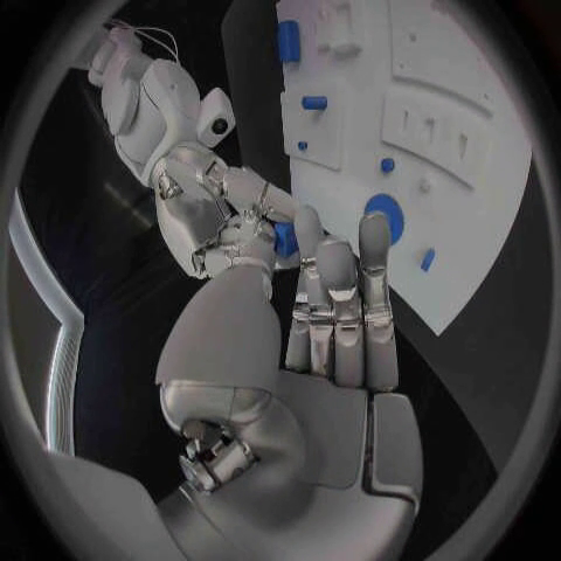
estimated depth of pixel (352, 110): 0.15 metres.
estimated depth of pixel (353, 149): 0.18 metres.
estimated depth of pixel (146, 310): 0.69 metres.
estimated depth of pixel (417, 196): 0.13 metres.
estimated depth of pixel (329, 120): 0.18 metres.
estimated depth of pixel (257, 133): 0.38 metres.
